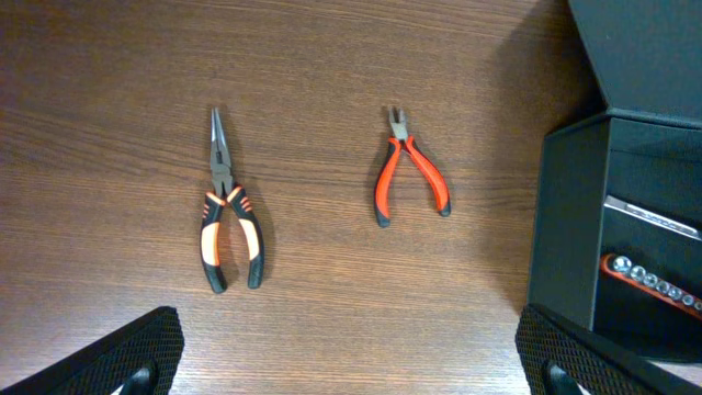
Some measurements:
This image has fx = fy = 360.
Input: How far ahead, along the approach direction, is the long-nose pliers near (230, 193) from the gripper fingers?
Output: approximately 214 millimeters
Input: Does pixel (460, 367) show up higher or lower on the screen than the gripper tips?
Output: lower
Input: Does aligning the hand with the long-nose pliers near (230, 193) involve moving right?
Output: no
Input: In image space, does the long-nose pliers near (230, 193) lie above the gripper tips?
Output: yes
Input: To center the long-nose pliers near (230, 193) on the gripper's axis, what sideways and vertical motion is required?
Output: left by 107 millimeters, down by 63 millimeters
